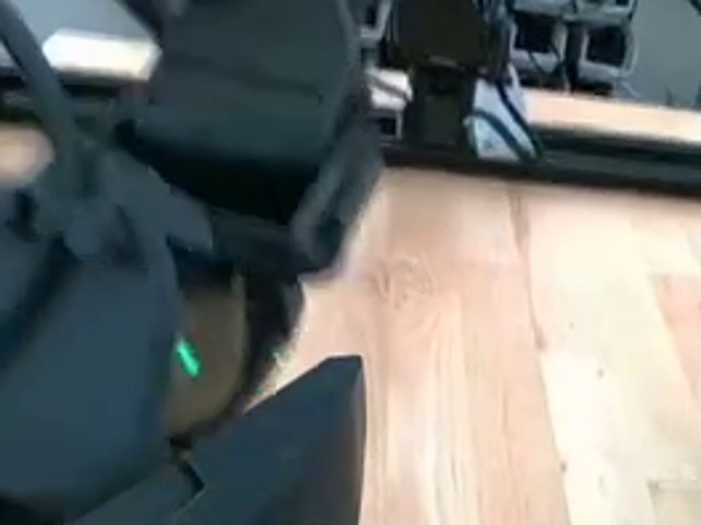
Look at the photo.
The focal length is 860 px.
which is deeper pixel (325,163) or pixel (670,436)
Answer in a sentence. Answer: The more distant is pixel (670,436).
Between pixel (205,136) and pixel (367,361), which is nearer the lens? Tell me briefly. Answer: Going with pixel (205,136).
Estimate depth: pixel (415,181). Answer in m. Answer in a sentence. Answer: It's 0.678 meters away.
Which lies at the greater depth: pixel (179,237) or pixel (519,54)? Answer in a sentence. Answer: Pixel (519,54) is the more distant one.
